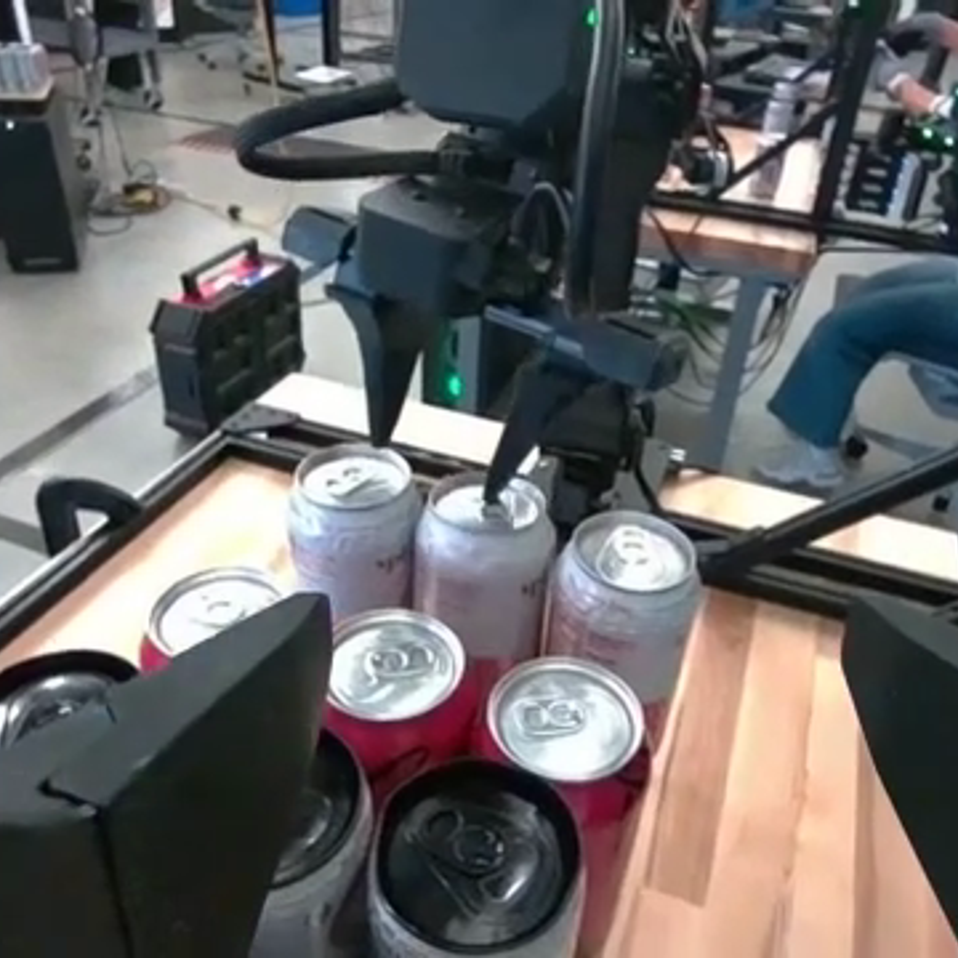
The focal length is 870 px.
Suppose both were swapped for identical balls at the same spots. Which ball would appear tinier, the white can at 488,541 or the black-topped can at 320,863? The white can.
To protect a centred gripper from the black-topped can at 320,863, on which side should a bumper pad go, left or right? Left.
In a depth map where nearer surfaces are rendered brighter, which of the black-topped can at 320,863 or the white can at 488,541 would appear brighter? The black-topped can.
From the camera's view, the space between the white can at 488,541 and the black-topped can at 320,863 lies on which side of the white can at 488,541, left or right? Left.
